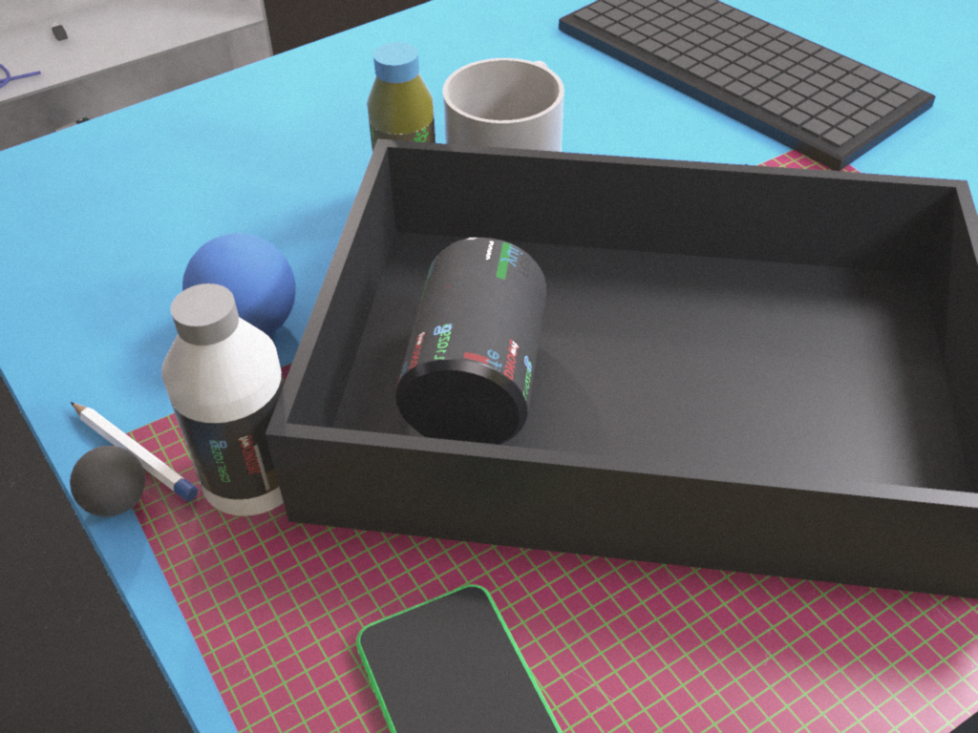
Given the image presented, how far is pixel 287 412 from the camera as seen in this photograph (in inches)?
20.52

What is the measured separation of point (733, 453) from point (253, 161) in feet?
1.445

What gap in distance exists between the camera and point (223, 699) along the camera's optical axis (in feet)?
1.623

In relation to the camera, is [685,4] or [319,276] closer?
[319,276]

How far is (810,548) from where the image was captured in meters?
0.516

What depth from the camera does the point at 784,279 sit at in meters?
0.694

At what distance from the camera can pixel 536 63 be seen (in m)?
0.737

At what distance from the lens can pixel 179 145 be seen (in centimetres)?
81.9

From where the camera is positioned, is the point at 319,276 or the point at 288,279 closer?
the point at 288,279

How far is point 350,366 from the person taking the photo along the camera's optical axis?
637mm

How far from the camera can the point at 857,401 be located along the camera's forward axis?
0.617 meters

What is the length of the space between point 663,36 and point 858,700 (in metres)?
0.601

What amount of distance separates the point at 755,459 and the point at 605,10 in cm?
50.9

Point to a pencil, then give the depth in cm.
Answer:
(138, 451), 59.0 cm

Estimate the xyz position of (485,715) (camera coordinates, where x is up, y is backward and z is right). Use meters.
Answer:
(-0.163, -0.479, -0.002)

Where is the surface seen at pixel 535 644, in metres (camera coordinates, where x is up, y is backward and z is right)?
(-0.139, -0.512, 0.023)

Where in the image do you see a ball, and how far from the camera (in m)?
[107, 481], 0.544 m

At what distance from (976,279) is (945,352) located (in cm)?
6.0

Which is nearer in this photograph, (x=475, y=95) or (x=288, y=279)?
(x=288, y=279)
